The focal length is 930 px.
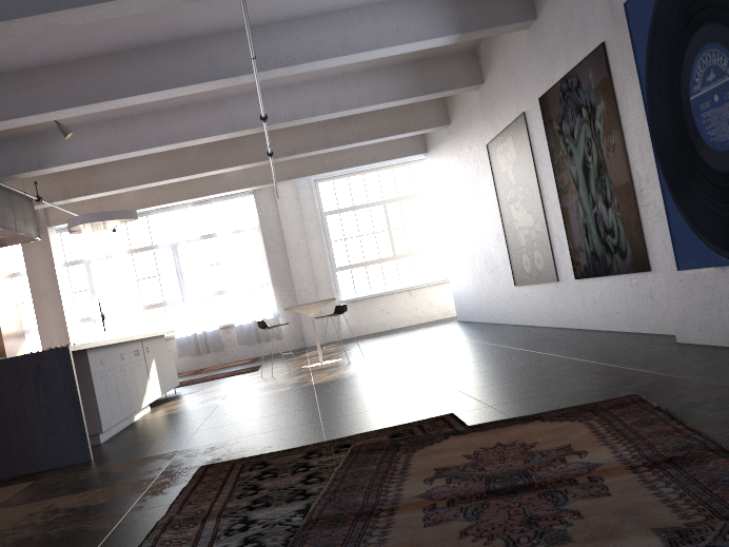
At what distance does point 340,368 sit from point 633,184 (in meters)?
5.17

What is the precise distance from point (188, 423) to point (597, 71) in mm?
5148

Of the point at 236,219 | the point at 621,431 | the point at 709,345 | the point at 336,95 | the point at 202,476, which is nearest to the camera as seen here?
the point at 621,431

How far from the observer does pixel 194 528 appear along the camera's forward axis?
404 cm

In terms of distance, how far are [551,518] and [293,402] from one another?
6.16 meters

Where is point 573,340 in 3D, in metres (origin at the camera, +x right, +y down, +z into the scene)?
(2.14, 0.69, 9.59)

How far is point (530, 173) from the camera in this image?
11747mm

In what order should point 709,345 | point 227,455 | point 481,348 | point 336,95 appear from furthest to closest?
point 336,95, point 481,348, point 709,345, point 227,455

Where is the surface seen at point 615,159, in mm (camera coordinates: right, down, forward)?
(2340, -1059, 8805)

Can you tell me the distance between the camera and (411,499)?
147 inches

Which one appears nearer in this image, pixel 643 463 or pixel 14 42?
pixel 643 463

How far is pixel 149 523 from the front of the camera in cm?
447

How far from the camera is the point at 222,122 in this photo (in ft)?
42.5

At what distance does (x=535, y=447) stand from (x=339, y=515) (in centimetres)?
112

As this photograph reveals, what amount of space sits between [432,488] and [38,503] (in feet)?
10.1

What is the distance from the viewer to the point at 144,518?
4621 mm

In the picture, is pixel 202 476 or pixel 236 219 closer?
pixel 202 476

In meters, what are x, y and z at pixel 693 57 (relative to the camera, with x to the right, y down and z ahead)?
(2.22, -1.45, 6.40)

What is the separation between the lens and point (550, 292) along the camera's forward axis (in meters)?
11.9

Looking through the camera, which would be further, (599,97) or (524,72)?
(524,72)

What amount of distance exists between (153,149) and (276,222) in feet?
28.0

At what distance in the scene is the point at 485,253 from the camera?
1537 cm

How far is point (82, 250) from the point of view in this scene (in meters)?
21.2
